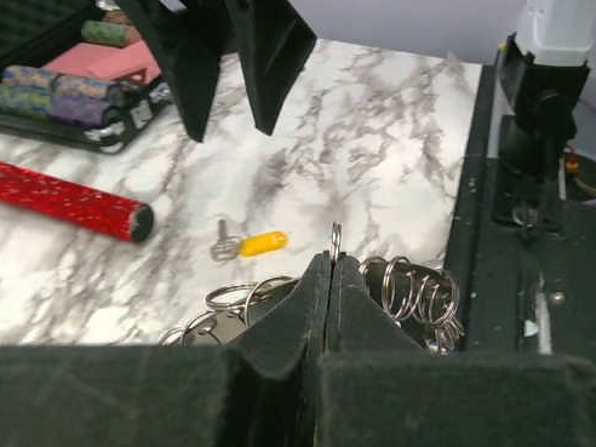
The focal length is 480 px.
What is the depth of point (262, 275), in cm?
43.1
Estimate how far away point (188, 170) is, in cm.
53.1
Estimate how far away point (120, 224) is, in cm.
42.8
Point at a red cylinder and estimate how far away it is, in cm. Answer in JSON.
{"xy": [119, 217], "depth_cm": 42.9}
